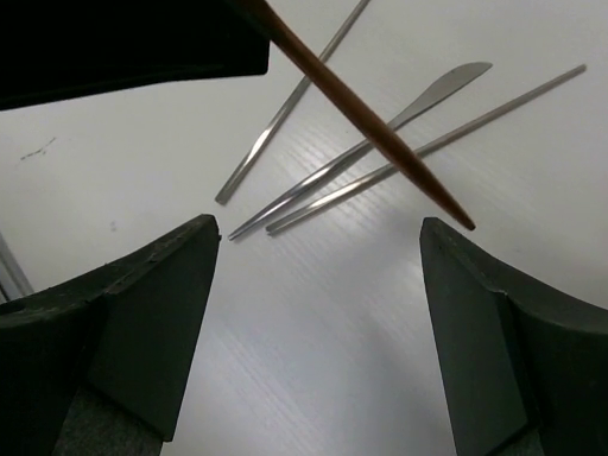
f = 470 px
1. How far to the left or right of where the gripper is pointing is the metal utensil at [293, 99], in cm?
Left: 2.6 centimeters.
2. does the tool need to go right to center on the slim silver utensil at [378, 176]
Yes.
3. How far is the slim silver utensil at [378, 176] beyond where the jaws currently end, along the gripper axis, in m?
0.115 meters.
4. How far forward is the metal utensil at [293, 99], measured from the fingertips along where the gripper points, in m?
0.183 meters.
